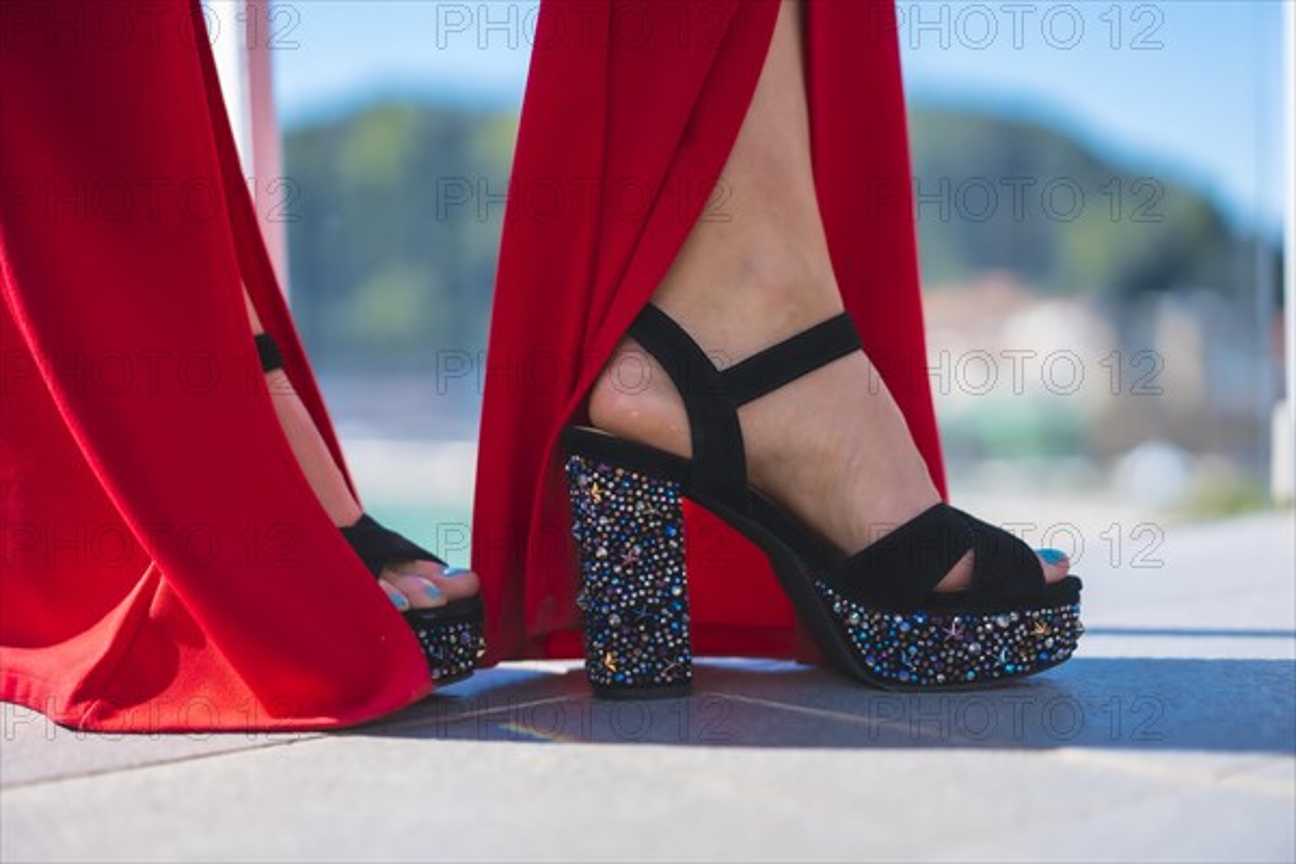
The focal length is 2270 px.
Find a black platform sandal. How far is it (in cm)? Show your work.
Pixel: (817, 579)
Edge pixels: (567, 471), (1072, 649)
Span in pixels = √((1072 - 567)² + (649 - 471)²) = 535 px
Physical span ≈ 23.5 cm
Depth = focal length × physical span / span in pixels = 2270 × 23.5 / 535 = 99.7 cm
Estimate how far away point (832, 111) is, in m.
1.061
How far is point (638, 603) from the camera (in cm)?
98.9
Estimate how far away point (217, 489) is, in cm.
97.8
